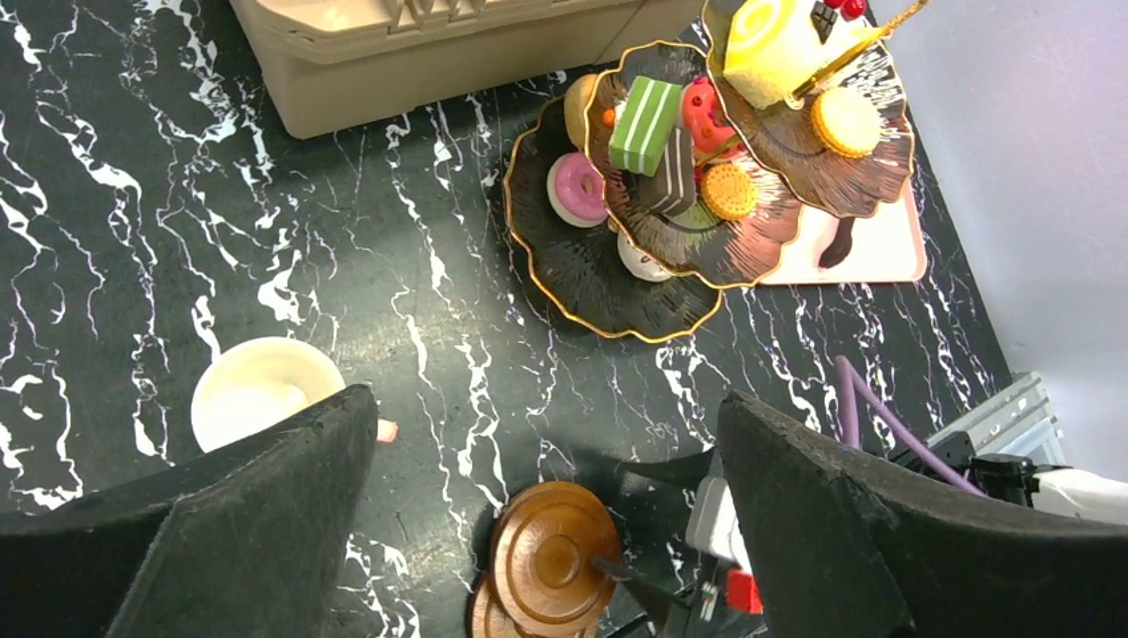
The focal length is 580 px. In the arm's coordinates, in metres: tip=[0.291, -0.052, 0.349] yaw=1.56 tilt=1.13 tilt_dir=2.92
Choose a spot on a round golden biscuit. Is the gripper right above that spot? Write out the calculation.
Round golden biscuit: at (844, 112)
Where the gripper would land: (374, 428)
Offset right in the picture ≈ 0.237 m
Offset up in the picture ≈ 0.192 m
Picture right, in the arm's axes = (cos(yaw), sin(yaw)) = (cos(1.56), sin(1.56)) = (0.011, 1.000)
Picture up, in the arm's axes = (-sin(yaw), cos(yaw)) = (-1.000, 0.011)
Move = offset right · picture right + offset up · picture up = 0.237 · (0.011, 1.000) + 0.192 · (-1.000, 0.011) = (-0.189, 0.239) m
Goal = tip + move = (0.291, -0.052) + (-0.189, 0.239) = (0.102, 0.187) m
Length of the move = √((-0.189)² + 0.239²) = 0.305 m
Lined up (within 0.02 m)? 0.305 ≥ 0.02, so no
